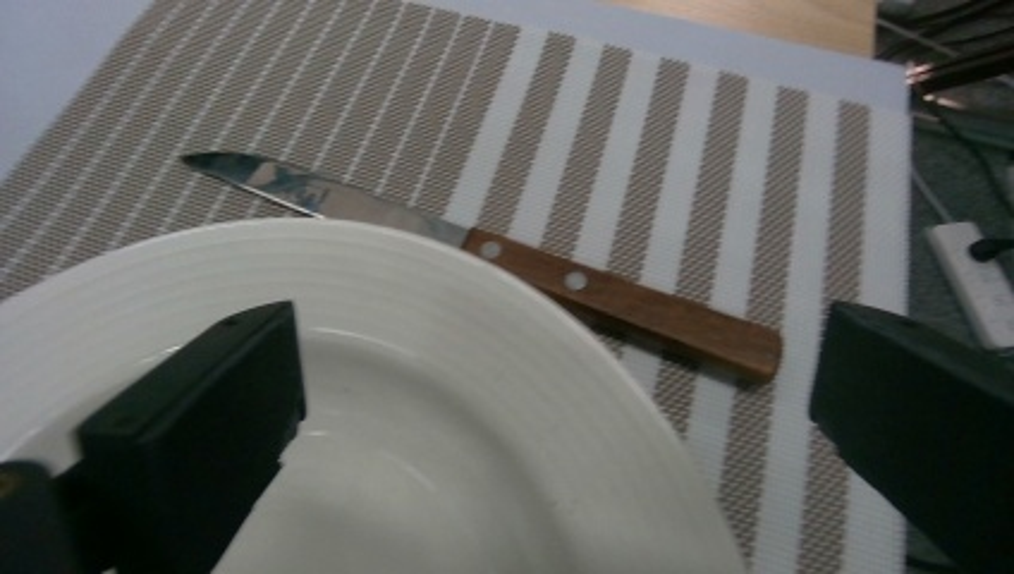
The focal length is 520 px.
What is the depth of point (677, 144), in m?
0.185
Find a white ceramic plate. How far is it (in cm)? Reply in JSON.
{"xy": [486, 455], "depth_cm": 12.5}
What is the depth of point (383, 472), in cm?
13.5
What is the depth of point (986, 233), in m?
0.872
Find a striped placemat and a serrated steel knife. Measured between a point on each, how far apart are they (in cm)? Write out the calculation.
Striped placemat: at (701, 178), depth ~ 18.0 cm
Serrated steel knife: at (666, 321), depth ~ 15.1 cm
Gap in the image plane ~ 5.2 cm
Depth gap = 18.0 - 15.1 = 2.9 cm
Total distance = sqrt(gap in the image plane**2 + depth gap**2) = sqrt(5.2**2 + 2.9**2) = 6.0 cm
